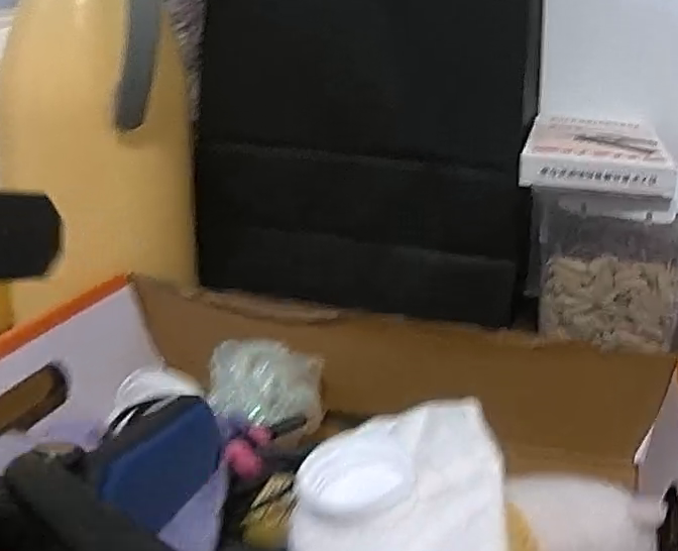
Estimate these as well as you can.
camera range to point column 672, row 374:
34 centimetres
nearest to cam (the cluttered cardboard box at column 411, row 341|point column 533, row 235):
The cluttered cardboard box at column 411, row 341
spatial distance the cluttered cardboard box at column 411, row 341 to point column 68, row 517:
32 centimetres
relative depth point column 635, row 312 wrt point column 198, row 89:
-9 centimetres
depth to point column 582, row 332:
49 centimetres
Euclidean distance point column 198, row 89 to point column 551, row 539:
43 centimetres
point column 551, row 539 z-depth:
26 centimetres
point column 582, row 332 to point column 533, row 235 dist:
8 centimetres
